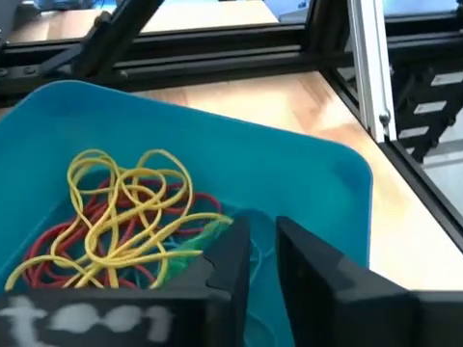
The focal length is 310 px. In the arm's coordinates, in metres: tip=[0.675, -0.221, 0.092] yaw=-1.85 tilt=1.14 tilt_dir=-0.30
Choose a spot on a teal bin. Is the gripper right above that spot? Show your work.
Teal bin: at (278, 173)
Where the gripper would land: (249, 314)
Offset right in the picture ≈ 0.015 m
Offset up in the picture ≈ 0.061 m
Picture right, in the arm's axes = (cos(yaw), sin(yaw)) = (cos(-1.85), sin(-1.85)) = (-0.276, -0.961)
Picture up, in the arm's axes = (-sin(yaw), cos(yaw)) = (0.961, -0.276)
Move = offset right × picture right + offset up × picture up = 0.015 × (-0.276, -0.961) + 0.061 × (0.961, -0.276) = (0.054, -0.031) m
Goal = tip + move = (0.675, -0.221) + (0.054, -0.031) = (0.729, -0.252) m
Length of the move = √(0.054² + (-0.031)²) = 0.062 m
Lined up (within 0.02 m)? 0.062 ≥ 0.02, so no
